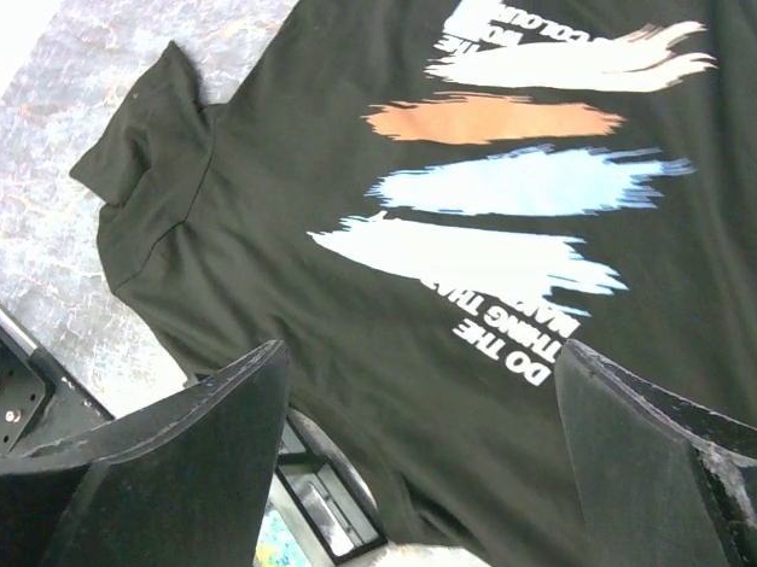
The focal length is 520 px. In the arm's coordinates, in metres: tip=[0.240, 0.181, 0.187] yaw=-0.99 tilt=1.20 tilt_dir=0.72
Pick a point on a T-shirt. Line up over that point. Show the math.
T-shirt: at (488, 177)
Spot straight below the gripper: (519, 398)
Offset right in the picture: about -0.015 m
Offset up in the picture: about 0.147 m
Picture right, in the arm's axes = (cos(yaw), sin(yaw)) = (cos(-0.99), sin(-0.99)) = (0.549, -0.836)
Picture up, in the arm's axes = (-sin(yaw), cos(yaw)) = (0.836, 0.549)
Move = offset right * picture right + offset up * picture up = -0.015 * (0.549, -0.836) + 0.147 * (0.836, 0.549) = (0.115, 0.093) m
New position = tip + move = (0.240, 0.181) + (0.115, 0.093) = (0.355, 0.274) m
Distance to move = sqrt(0.115^2 + 0.093^2) = 0.148 m
Lined up already (within 0.02 m)? 0.148 >= 0.02, so no
